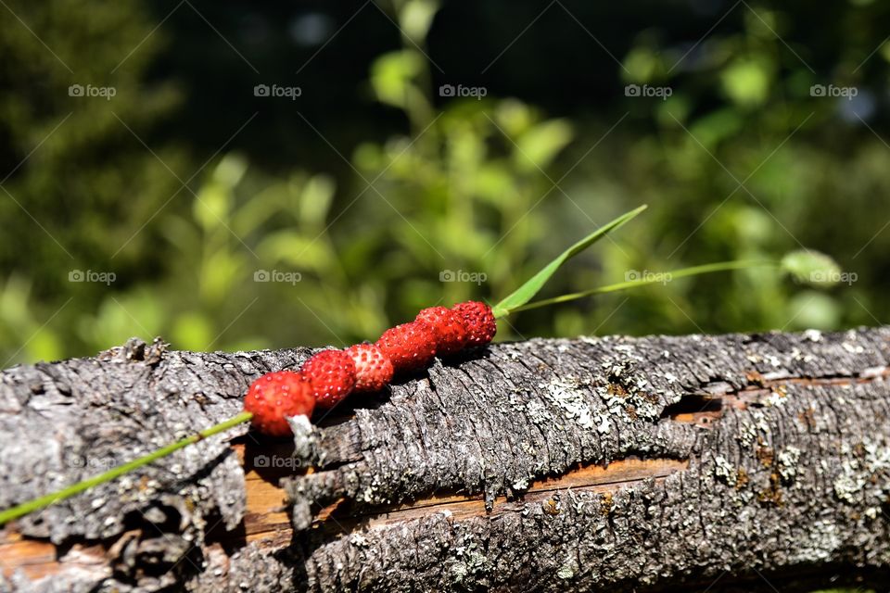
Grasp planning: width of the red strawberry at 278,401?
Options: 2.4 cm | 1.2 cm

1.2 cm

